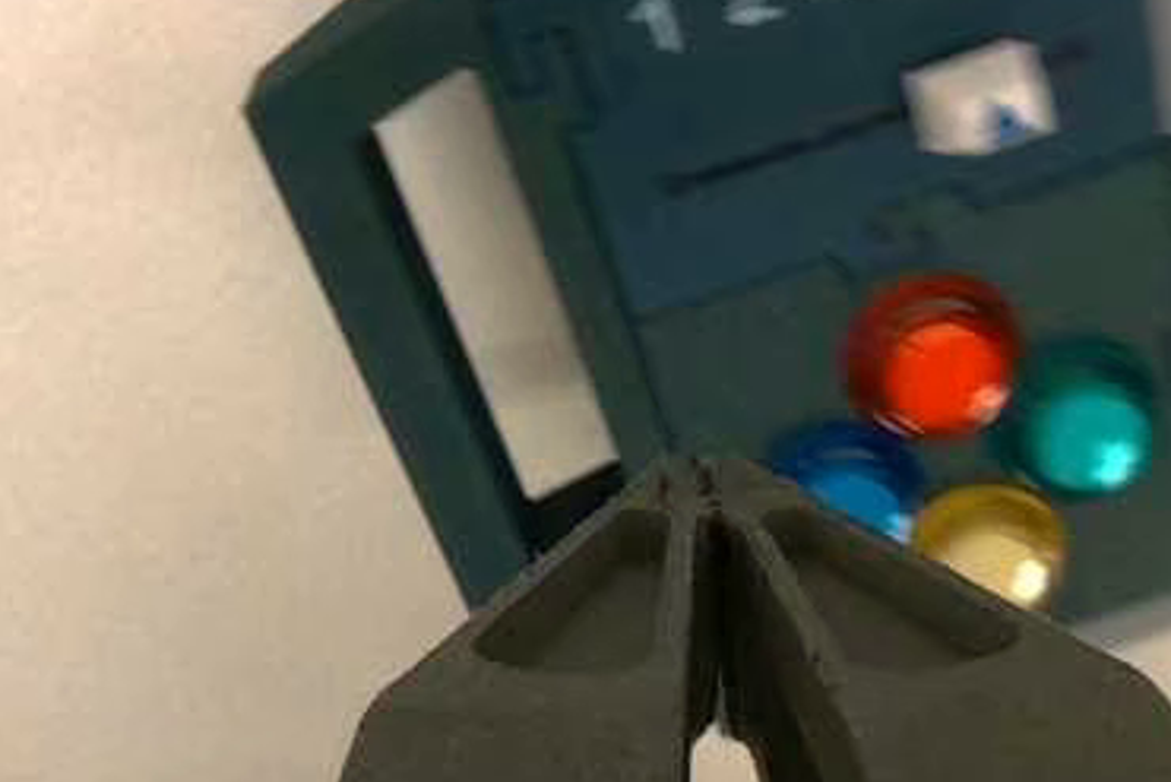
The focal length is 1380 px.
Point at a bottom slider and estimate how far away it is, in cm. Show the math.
Location: (979, 99)
Endpoints: (913, 122), (1049, 80)
Span in pixels = sqrt((1049 - 913)^2 + (122 - 80)^2) = 142 px
Actual span ≈ 2.5 cm
Distance = focal length * actual span / span in pixels = 1380 * 2.5 / 142 = 24.3 cm
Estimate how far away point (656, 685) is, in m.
0.086
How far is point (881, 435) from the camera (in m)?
0.256
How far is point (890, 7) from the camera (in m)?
0.222
